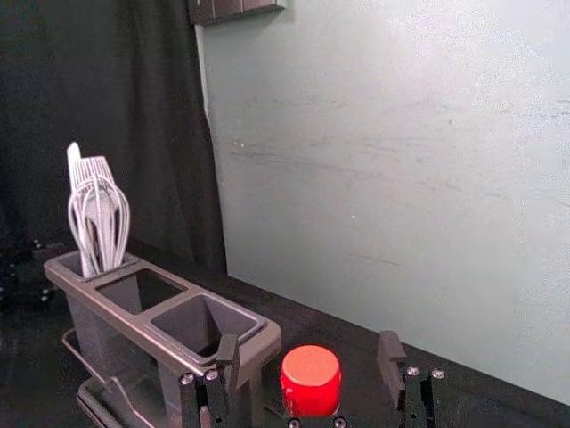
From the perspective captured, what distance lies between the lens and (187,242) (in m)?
1.020

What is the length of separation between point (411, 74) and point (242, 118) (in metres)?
0.422

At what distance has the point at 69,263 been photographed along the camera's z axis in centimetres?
32.6

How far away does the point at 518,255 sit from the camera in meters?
0.607

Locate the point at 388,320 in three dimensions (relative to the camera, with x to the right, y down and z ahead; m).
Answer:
(0.238, 0.242, 0.799)

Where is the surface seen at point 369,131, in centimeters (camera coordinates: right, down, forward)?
(17.0, -16.7, 70.3)

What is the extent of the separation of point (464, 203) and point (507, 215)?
0.229 ft

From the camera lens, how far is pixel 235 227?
101.7cm

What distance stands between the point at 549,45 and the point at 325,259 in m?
0.576

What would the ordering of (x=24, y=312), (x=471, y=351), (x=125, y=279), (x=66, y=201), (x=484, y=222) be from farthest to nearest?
(x=66, y=201) → (x=471, y=351) → (x=484, y=222) → (x=24, y=312) → (x=125, y=279)

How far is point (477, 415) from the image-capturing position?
342 millimetres

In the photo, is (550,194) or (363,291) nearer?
(550,194)

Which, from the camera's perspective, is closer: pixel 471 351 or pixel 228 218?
pixel 471 351

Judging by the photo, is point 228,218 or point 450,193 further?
point 228,218

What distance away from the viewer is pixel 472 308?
0.680 m

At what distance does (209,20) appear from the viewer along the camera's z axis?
0.813m

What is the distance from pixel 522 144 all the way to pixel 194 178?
29.32 inches

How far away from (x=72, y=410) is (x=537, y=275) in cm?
70.3

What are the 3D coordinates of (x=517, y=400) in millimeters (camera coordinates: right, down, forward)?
(240, 191, 357)

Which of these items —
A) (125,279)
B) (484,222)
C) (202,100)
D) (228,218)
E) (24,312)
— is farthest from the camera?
(228,218)

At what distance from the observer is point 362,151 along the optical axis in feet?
2.371

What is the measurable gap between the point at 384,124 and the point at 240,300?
42.8 cm

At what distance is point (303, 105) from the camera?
0.774m
